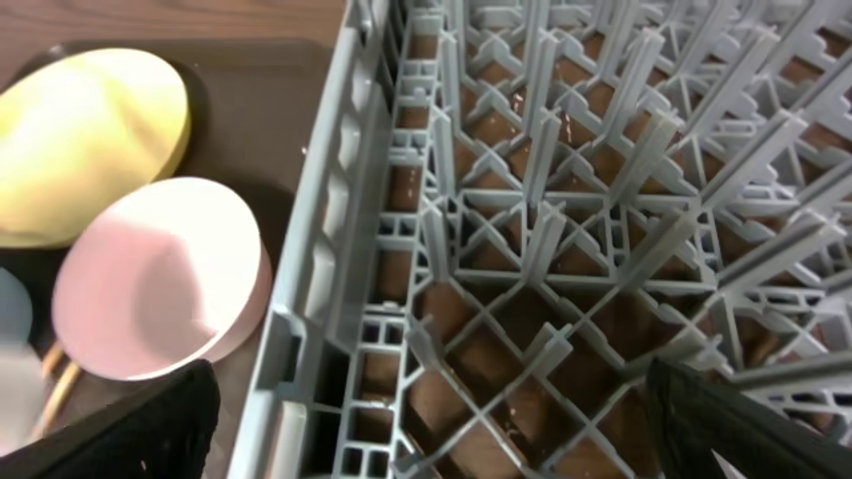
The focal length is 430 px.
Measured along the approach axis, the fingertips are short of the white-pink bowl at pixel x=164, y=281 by 6.8 inches.
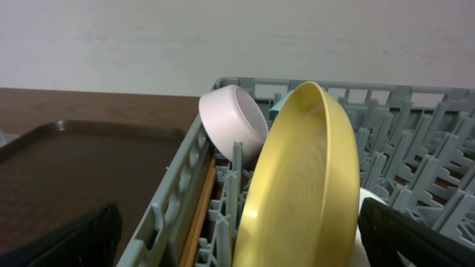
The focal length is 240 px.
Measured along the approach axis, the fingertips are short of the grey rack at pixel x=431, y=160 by 6.1 inches.
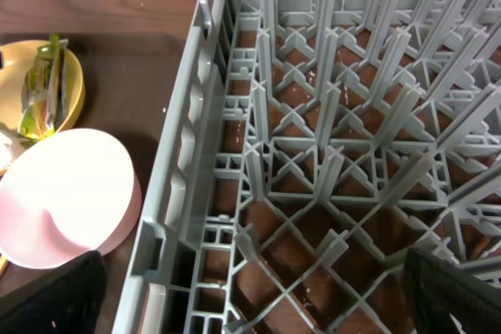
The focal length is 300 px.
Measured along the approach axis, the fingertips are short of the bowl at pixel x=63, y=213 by 6.4 inches.
